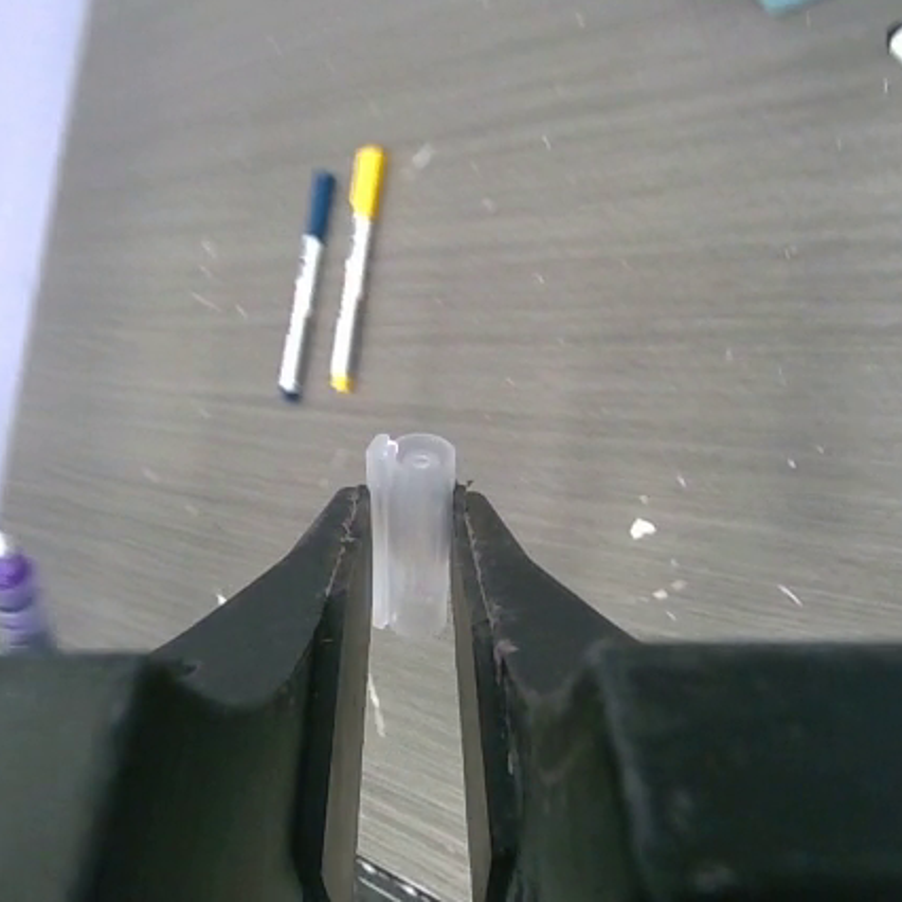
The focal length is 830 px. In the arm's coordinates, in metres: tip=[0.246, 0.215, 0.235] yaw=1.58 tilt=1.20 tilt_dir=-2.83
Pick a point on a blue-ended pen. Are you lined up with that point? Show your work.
Blue-ended pen: at (325, 183)
Spot straight below the gripper: (768, 550)
Error right in the image ≈ -0.235 m
Error up in the image ≈ 0.224 m
Image right, in the arm's axes = (cos(yaw), sin(yaw)) = (cos(1.58), sin(1.58)) = (-0.009, 1.000)
Image up, in the arm's axes = (-sin(yaw), cos(yaw)) = (-1.000, -0.009)
Move = error right × image right + error up × image up = -0.235 × (-0.009, 1.000) + 0.224 × (-1.000, -0.009) = (-0.222, -0.237) m
Target = tip + move = (0.246, 0.215) + (-0.222, -0.237) = (0.024, -0.022) m
Length of the move = √((-0.222)² + (-0.237)²) = 0.325 m
Lined up (within 0.02 m)? 0.325 ≥ 0.02, so no
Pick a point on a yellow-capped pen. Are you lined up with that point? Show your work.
Yellow-capped pen: at (367, 181)
Spot straight below the gripper: (768, 550)
Error right in the image ≈ -0.199 m
Error up in the image ≈ 0.214 m
Image right, in the arm's axes = (cos(yaw), sin(yaw)) = (cos(1.58), sin(1.58)) = (-0.009, 1.000)
Image up, in the arm's axes = (-sin(yaw), cos(yaw)) = (-1.000, -0.009)
Move = error right × image right + error up × image up = -0.199 × (-0.009, 1.000) + 0.214 × (-1.000, -0.009) = (-0.212, -0.201) m
Target = tip + move = (0.246, 0.215) + (-0.212, -0.201) = (0.034, 0.014) m
Length of the move = √((-0.212)² + (-0.201)²) = 0.292 m
Lined up (within 0.02 m)? 0.292 ≥ 0.02, so no
